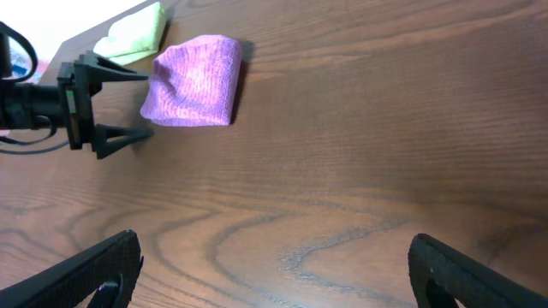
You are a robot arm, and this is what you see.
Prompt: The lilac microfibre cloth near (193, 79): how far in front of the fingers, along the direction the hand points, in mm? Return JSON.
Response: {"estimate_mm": 320}

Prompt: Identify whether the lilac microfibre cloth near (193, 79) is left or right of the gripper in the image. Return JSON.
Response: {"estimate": "left"}

